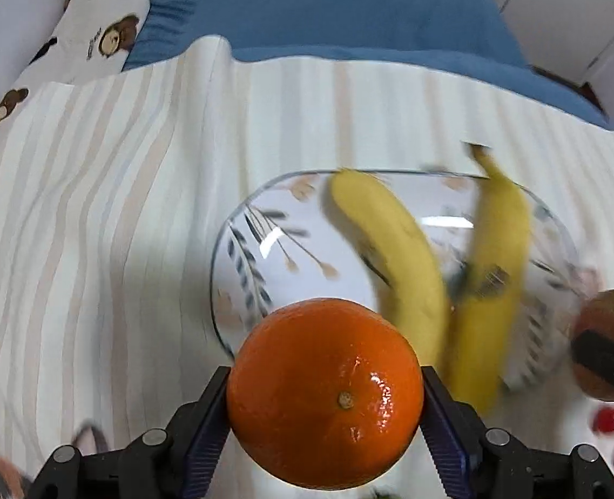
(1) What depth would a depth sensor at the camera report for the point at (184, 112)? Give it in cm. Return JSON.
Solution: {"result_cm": 27.3}
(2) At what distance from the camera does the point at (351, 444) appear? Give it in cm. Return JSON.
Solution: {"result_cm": 7.7}
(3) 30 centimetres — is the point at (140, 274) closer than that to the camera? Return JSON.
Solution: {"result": true}
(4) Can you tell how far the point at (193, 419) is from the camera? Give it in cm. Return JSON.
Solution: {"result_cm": 8.1}
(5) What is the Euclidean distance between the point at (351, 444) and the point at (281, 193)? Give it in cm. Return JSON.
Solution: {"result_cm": 20.8}
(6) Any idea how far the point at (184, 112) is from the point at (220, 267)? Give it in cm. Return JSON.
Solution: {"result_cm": 15.2}
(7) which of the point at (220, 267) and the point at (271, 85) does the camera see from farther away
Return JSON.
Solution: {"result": "point at (271, 85)"}
